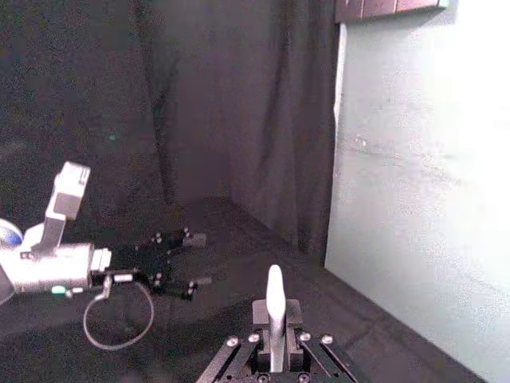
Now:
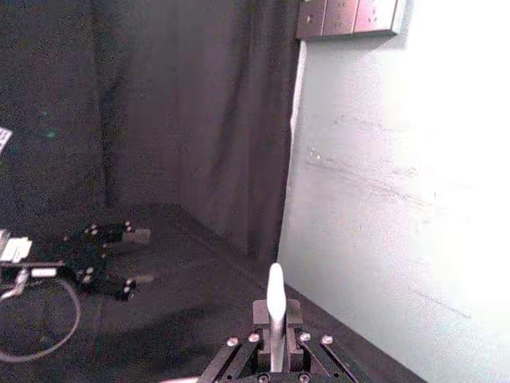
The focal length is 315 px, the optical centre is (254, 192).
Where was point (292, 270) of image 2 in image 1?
[340, 258]
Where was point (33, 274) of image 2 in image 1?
[115, 279]
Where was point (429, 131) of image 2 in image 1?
[483, 113]
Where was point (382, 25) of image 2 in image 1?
[427, 2]
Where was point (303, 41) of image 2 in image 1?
[342, 25]
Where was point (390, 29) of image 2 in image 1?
[437, 4]
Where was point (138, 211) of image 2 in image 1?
[193, 209]
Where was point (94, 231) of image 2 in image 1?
[159, 239]
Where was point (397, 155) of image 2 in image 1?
[448, 139]
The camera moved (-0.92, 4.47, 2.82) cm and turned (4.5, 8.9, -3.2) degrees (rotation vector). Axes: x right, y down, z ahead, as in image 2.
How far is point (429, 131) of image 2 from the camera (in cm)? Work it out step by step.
Match in image 1: (483, 113)
Lens distortion: small
Without the rotation = (483, 113) rotated by (-4.5, -8.9, 3.2) degrees = (416, 155)
Disparity in y = 155 - 131 = 24 px
Pixels from centre = 155 - 192 = -37 px
Depth = (focal length * move down - pixels from centre * move ahead) / disparity = (315 * 4.47 - (-37) * 2.82) / 24 = (1408.05 - (-104.34)) / 24 = 1512.39 / 24 = 63.0 cm
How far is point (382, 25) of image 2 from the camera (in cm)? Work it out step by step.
Match in image 1: (427, 2)
Lens distortion: small
Without the rotation = (427, 2) rotated by (-4.5, -8.9, 3.2) degrees = (371, 53)
Disparity in y = 53 - 25 = 28 px
Pixels from centre = 53 - 192 = -139 px
Depth = (focal length * move down - pixels from centre * move ahead) / disparity = (315 * 4.47 - (-139) * 2.82) / 28 = (1408.05 - (-391.98)) / 28 = 1800.03 / 28 = 64.3 cm
